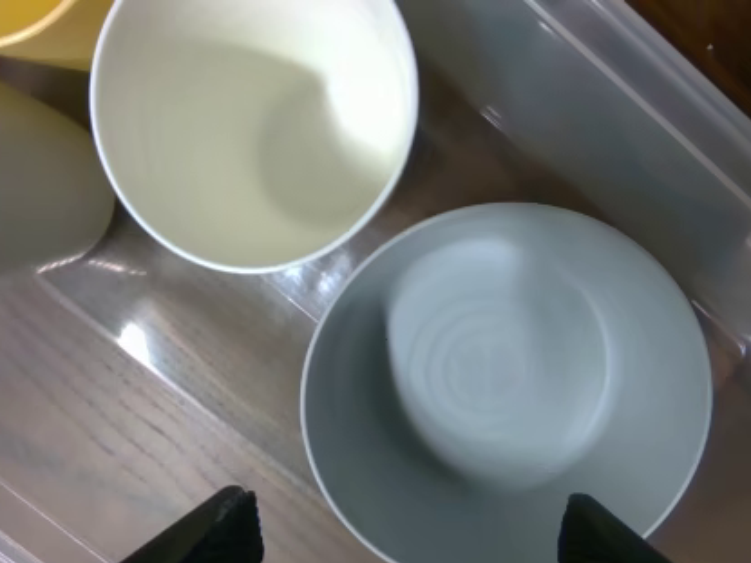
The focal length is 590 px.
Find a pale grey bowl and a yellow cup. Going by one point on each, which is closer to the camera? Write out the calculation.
Pale grey bowl: pixel (509, 386), depth ≈ 22.8 cm
Yellow cup: pixel (38, 29), depth ≈ 12.8 cm
Depths: 12.8 < 22.8
Answer: yellow cup
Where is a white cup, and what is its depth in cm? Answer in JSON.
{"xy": [256, 91], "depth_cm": 20.0}
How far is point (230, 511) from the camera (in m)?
0.08
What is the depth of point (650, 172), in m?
0.21
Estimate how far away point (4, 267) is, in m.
0.16
